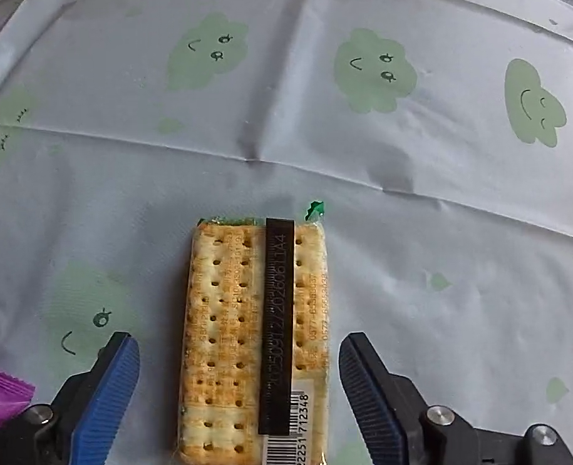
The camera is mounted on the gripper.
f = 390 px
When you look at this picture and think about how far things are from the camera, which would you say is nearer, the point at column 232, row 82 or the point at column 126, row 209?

The point at column 126, row 209.

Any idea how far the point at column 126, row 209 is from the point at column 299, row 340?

9.4 cm.

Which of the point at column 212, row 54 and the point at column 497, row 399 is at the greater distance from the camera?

The point at column 212, row 54.

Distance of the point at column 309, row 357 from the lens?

11.6 cm.

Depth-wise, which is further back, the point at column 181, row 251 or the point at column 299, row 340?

The point at column 181, row 251.

